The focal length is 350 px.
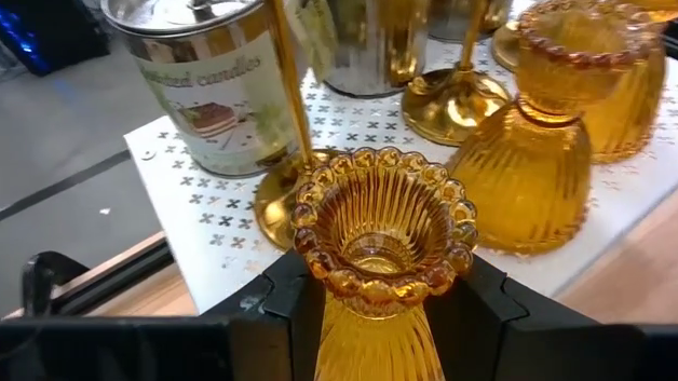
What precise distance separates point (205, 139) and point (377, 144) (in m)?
0.095

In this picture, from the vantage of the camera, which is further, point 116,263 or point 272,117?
point 116,263

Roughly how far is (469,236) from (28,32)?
98.95 inches

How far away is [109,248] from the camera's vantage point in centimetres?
124.3

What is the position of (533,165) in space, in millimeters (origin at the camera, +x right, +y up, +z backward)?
(78, 10, -140)

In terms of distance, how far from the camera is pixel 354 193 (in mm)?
89

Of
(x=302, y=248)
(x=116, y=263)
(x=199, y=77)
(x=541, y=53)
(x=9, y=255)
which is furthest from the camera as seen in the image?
(x=9, y=255)

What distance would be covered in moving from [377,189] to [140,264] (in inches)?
12.83

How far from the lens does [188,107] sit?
0.158 meters

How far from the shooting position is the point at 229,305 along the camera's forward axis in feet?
0.204

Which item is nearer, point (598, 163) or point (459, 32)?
point (598, 163)

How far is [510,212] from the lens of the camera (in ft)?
0.494

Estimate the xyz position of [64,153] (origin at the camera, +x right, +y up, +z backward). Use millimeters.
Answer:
(-1232, 164, -1555)

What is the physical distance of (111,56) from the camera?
1.968 meters

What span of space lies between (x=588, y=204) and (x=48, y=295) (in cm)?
42.7

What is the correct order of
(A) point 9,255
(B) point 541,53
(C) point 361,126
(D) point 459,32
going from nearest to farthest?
(B) point 541,53, (C) point 361,126, (D) point 459,32, (A) point 9,255

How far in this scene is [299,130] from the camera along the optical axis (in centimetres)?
14.3

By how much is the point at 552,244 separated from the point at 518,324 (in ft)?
0.391

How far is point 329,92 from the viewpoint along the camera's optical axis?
0.235m

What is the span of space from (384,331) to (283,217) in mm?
83

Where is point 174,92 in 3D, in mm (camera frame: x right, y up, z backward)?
(-71, 43, -151)

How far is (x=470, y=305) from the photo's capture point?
2.75 inches

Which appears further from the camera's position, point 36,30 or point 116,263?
point 36,30
